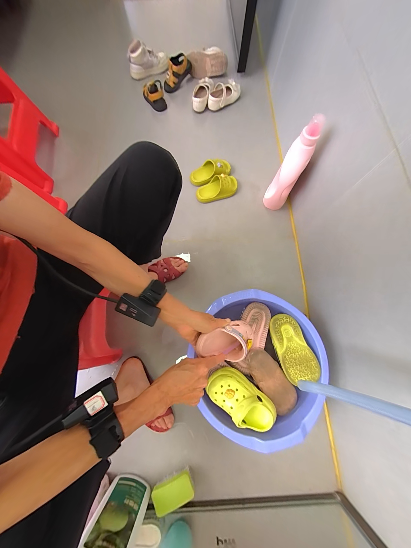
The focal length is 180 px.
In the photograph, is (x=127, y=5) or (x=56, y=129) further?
(x=127, y=5)

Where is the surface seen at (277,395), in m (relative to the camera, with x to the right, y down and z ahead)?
(0.181, 0.305, 0.464)

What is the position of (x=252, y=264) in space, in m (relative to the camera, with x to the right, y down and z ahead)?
(0.178, -0.038, 0.701)

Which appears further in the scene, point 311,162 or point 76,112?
point 76,112

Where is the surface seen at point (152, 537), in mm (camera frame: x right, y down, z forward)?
(-131, 655, 458)

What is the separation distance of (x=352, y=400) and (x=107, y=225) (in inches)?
21.19

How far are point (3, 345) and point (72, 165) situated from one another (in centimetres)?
93.7

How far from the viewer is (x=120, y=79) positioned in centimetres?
113.5

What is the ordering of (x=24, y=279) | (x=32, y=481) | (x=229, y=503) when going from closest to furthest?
(x=32, y=481), (x=24, y=279), (x=229, y=503)

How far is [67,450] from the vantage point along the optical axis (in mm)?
240

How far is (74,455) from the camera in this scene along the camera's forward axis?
0.790 feet

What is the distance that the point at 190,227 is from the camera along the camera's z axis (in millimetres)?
726

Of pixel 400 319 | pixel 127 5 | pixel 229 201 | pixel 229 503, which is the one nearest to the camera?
pixel 400 319

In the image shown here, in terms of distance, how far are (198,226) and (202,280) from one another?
217mm

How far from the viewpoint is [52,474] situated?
223 millimetres

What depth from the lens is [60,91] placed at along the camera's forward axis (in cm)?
126.3

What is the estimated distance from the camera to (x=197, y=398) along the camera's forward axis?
0.339 meters

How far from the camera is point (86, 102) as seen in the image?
1.272 m

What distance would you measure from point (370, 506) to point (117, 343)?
30.22 inches

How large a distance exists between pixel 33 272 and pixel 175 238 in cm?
44.8

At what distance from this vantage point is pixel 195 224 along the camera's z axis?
0.731 m

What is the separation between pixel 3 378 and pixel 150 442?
420 mm

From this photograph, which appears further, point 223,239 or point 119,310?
point 223,239
